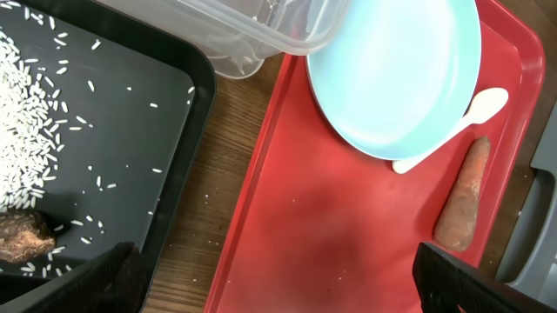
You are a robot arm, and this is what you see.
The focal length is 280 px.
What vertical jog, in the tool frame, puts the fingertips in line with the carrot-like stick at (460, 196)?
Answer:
Down by 0.094 metres
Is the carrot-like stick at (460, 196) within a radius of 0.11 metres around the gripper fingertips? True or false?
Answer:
False
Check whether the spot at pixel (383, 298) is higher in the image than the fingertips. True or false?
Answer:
False
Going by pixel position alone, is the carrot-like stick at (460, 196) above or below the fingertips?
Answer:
Above
